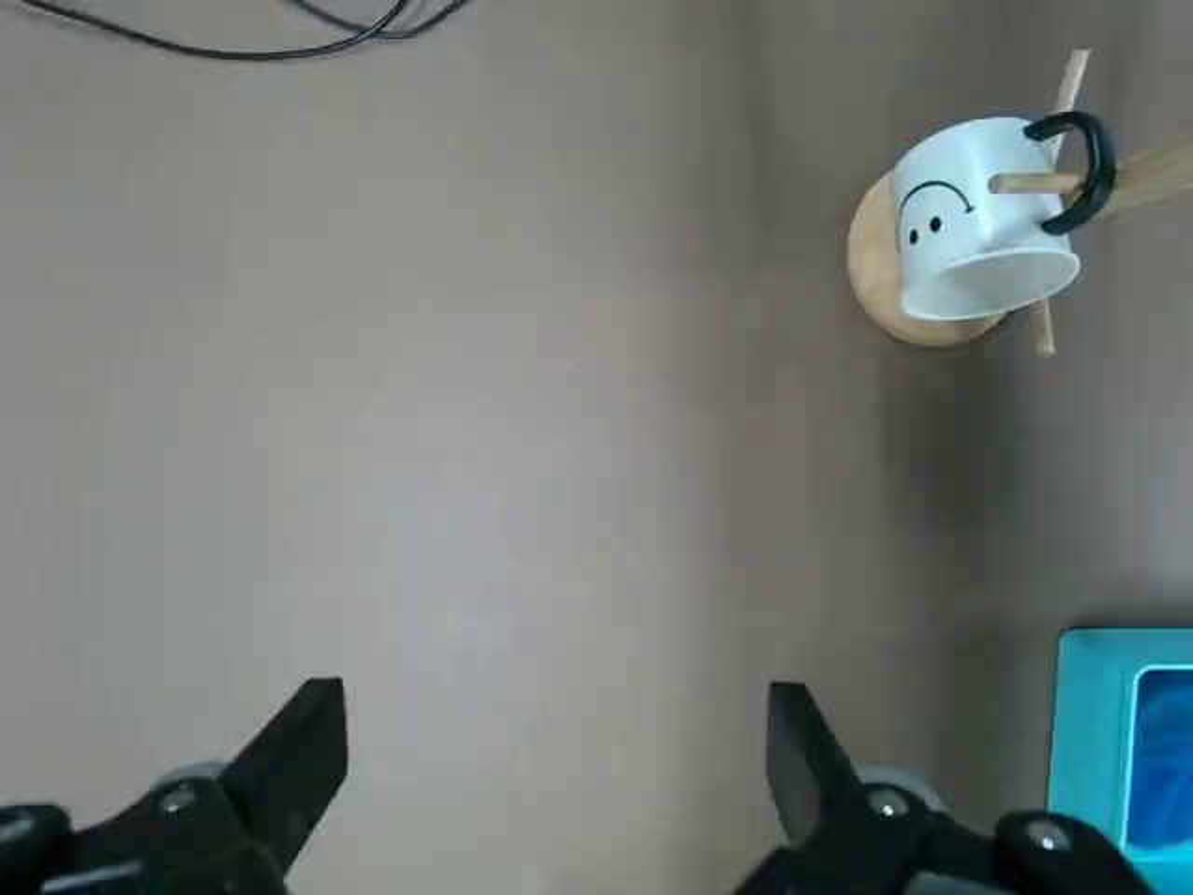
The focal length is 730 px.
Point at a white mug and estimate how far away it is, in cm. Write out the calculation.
Position in the image: (983, 252)
Edge pixels: (998, 117), (1014, 308)
Size in the image = √((1014 - 998)² + (308 - 117)²) = 192 px
Physical size ≈ 10.9 cm
Distance from the camera = focal length × physical size / size in the image = 730 × 10.9 / 192 = 41.4 cm
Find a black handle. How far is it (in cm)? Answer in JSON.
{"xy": [1100, 148], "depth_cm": 36.0}
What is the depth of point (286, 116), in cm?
57.8
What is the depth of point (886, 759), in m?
0.644
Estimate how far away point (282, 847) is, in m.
0.113
